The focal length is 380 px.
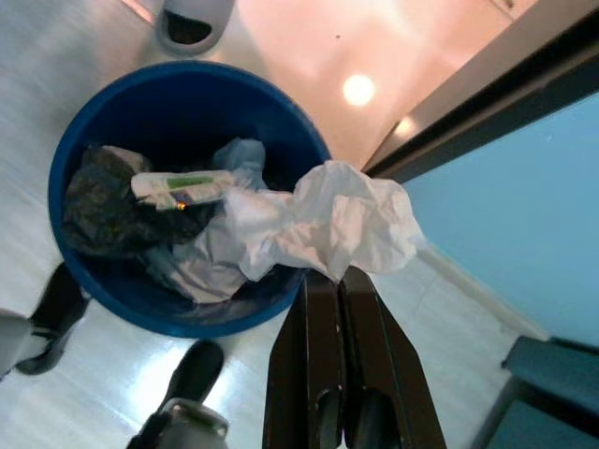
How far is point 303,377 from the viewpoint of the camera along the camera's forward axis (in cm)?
6.8

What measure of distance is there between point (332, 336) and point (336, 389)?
0.010 metres

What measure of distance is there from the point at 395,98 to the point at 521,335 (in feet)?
1.688

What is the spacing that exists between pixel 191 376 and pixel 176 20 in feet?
1.995

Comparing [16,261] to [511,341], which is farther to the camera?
[511,341]

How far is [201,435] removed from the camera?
0.296m

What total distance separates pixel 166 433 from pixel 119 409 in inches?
14.79

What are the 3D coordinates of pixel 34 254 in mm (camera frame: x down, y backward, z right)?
(54, -587, -414)

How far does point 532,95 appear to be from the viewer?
0.283 meters

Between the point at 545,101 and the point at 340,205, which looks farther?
the point at 545,101

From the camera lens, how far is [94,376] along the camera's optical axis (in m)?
0.582

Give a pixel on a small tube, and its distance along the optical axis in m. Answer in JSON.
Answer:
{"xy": [173, 185], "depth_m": 0.422}

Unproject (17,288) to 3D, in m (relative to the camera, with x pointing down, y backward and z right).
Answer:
(0.106, -0.583, -0.437)

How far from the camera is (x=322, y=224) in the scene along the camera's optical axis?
0.109 m

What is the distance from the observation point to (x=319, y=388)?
0.065 meters

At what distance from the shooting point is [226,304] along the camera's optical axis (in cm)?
48.5

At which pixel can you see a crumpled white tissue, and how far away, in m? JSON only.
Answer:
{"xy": [339, 218], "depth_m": 0.108}

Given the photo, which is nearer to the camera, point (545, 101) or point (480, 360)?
point (545, 101)

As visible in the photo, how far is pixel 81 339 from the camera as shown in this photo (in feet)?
1.917
